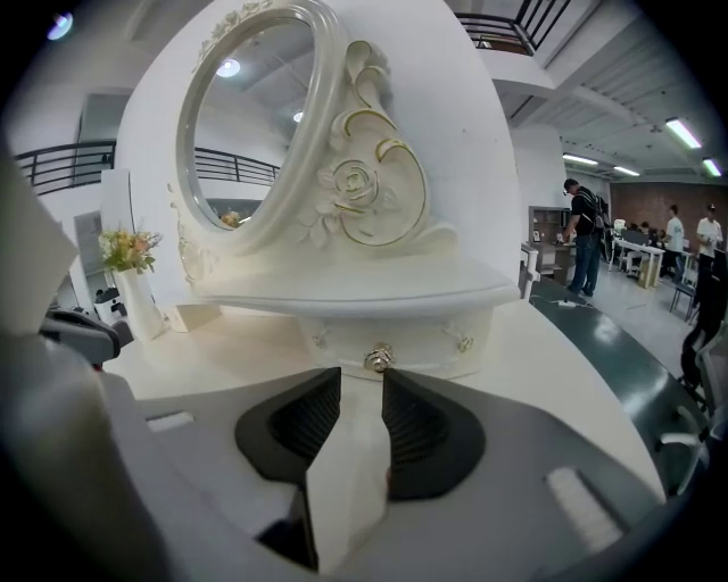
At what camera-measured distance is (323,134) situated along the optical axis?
18.2 centimetres

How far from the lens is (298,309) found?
125 millimetres

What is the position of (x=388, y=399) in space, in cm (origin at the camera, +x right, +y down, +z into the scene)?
(1.6, 6.7, 9.0)

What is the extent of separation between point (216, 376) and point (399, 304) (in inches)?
9.35

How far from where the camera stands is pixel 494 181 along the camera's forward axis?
0.186 m

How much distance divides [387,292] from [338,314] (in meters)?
0.036

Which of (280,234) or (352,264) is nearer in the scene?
(352,264)

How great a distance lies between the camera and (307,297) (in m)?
0.128

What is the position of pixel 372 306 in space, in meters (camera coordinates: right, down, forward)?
(0.007, 0.013, 0.107)

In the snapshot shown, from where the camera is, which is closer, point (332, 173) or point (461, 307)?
point (461, 307)

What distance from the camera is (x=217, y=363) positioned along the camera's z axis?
7.51 inches

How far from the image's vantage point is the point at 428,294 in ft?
0.329

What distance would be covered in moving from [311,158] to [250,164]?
4596 mm

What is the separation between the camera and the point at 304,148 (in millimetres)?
192

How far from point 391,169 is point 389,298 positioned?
0.555ft

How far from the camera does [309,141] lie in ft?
0.611

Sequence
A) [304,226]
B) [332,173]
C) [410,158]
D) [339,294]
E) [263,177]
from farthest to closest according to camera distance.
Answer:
[263,177] > [304,226] > [332,173] > [410,158] > [339,294]
